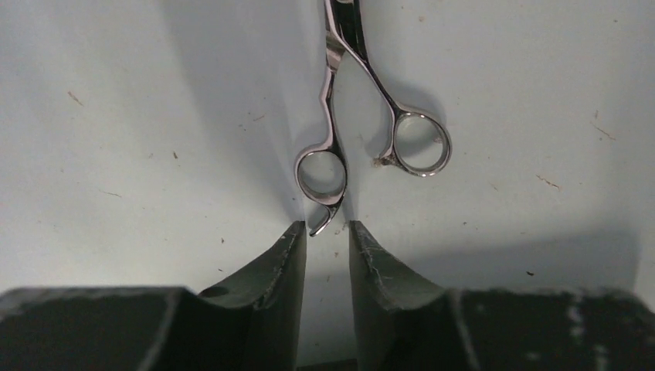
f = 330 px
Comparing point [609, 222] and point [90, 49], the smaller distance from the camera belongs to point [90, 49].
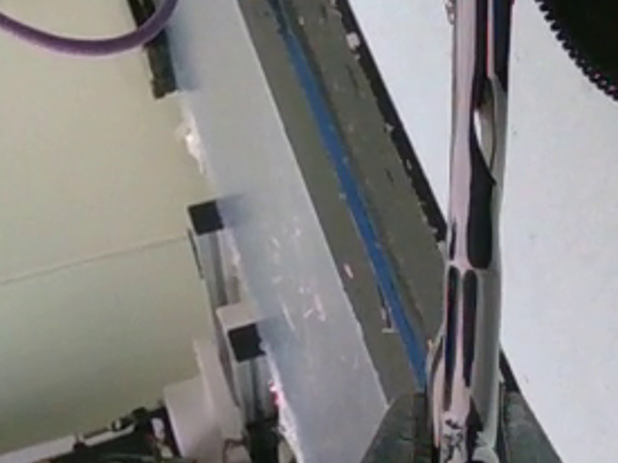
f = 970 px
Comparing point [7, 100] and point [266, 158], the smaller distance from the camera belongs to point [266, 158].
